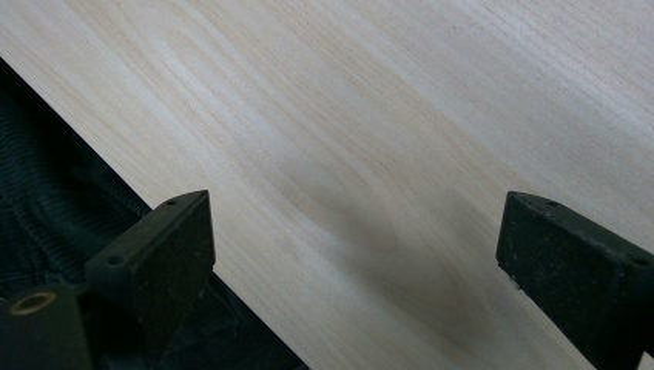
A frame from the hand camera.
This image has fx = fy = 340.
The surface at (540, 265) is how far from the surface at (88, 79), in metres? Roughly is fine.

Approximately 0.18 metres.

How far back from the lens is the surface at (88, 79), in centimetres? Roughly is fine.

I'd say 15 centimetres.

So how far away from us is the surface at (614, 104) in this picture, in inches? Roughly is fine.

Maybe 4 inches.

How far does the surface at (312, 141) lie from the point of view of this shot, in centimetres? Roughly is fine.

About 13 centimetres from the camera.

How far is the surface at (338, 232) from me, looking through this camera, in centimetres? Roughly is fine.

About 13 centimetres.

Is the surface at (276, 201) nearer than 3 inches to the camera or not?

No.

